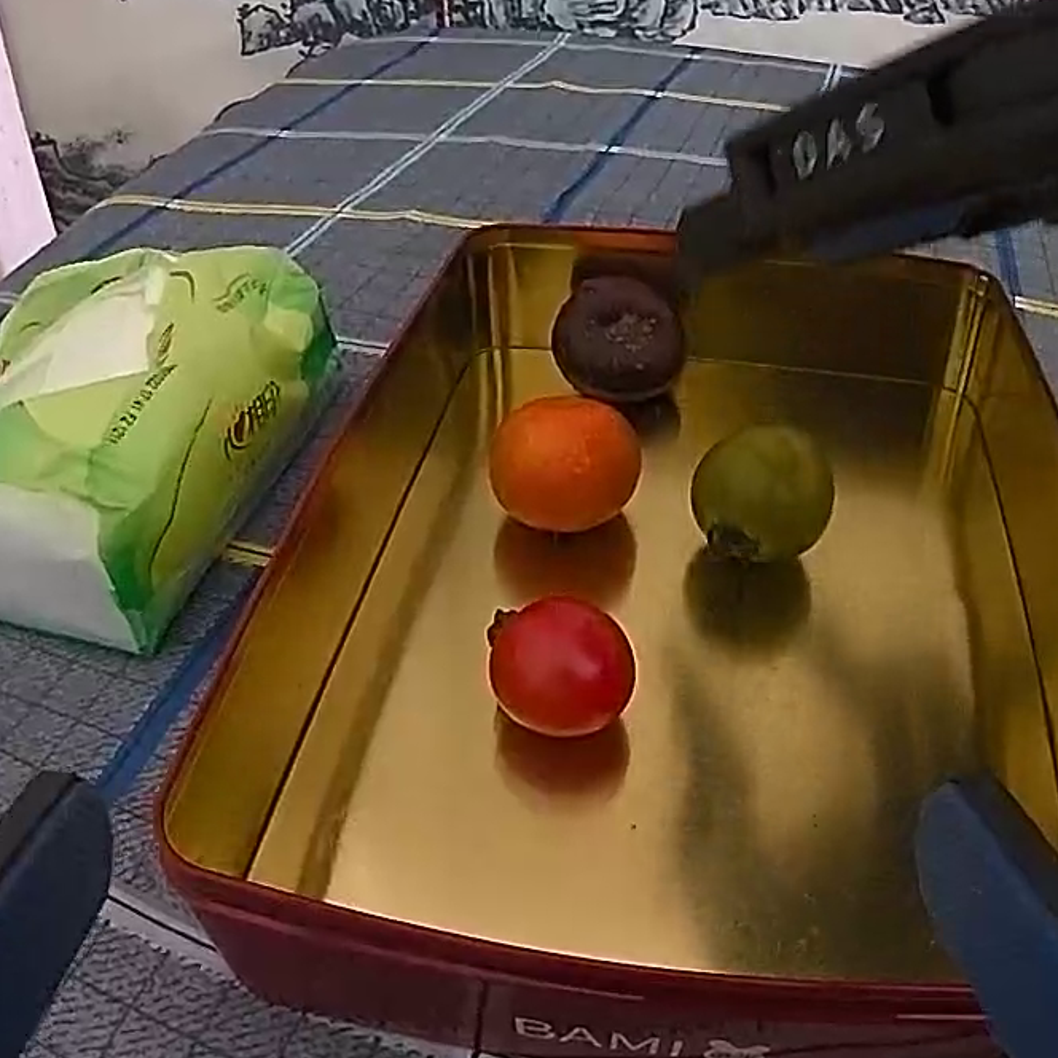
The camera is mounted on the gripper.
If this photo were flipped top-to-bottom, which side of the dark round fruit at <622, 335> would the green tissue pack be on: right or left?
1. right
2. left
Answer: 2. left
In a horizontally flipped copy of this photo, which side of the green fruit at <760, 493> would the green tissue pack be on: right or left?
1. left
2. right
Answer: 2. right
